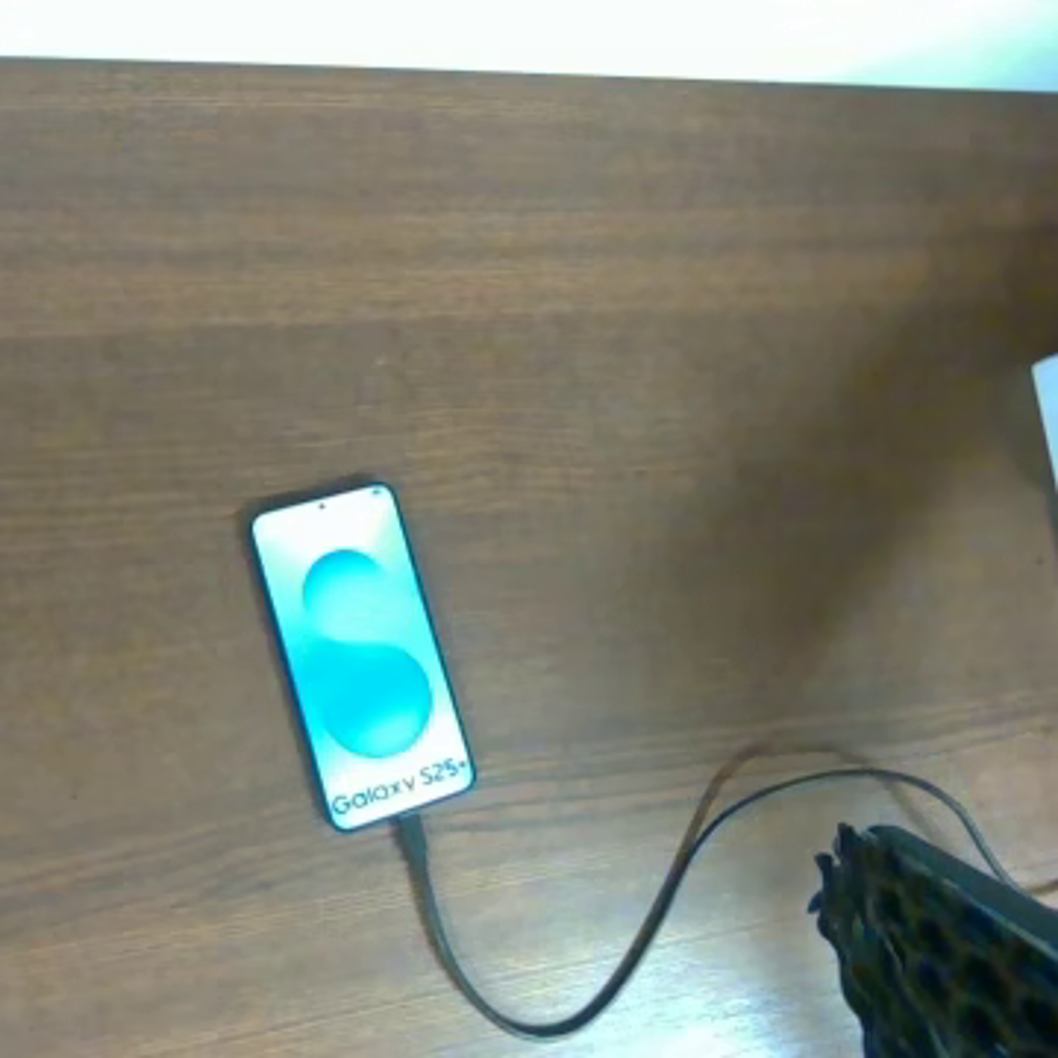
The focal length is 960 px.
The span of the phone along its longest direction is 15.7 cm.
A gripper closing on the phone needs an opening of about 7.4 cm.
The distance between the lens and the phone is 46.1 cm.
